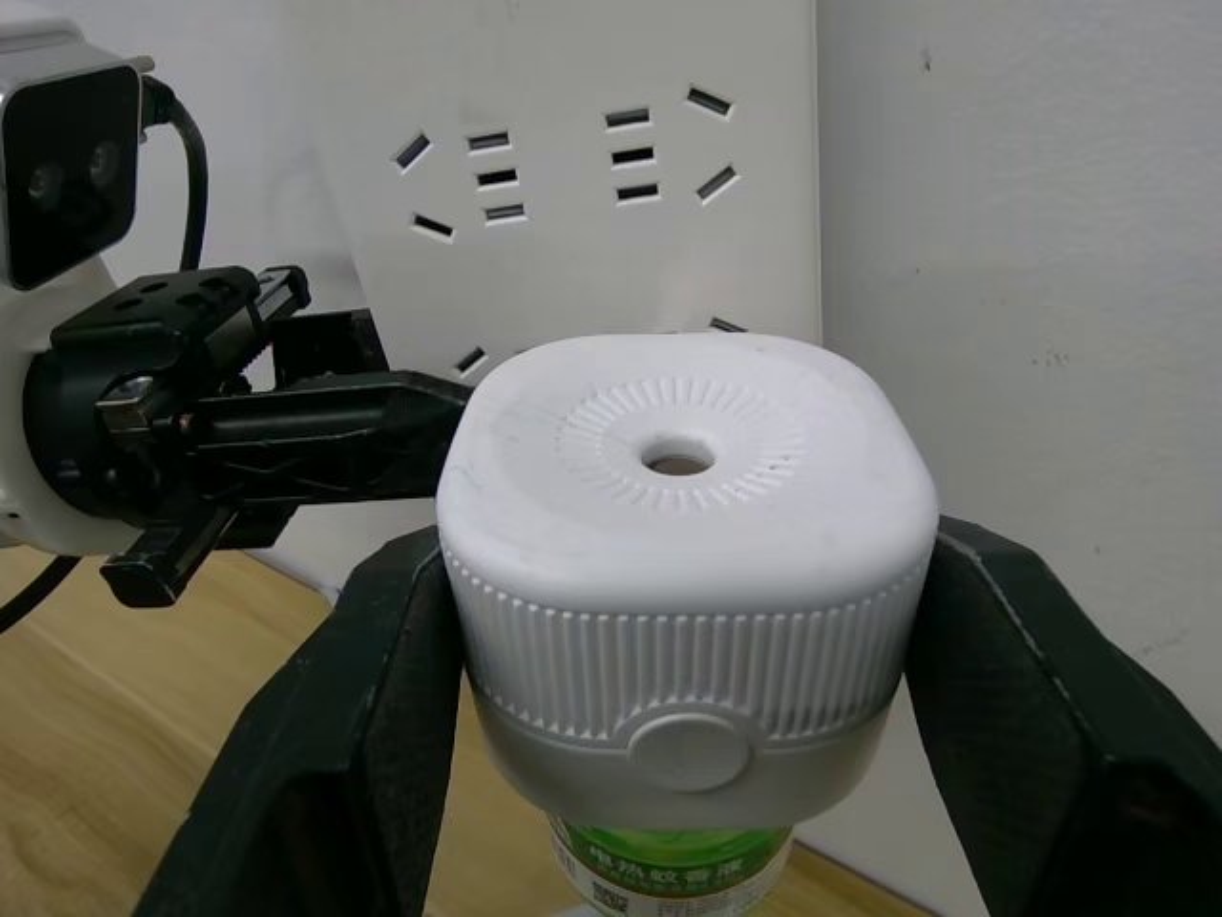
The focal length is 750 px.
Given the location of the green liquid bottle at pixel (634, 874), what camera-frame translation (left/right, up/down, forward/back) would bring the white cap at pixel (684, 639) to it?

0.4 centimetres to the left, then 3.9 centimetres down, then 2.9 centimetres forward

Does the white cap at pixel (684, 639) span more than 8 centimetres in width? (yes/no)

no

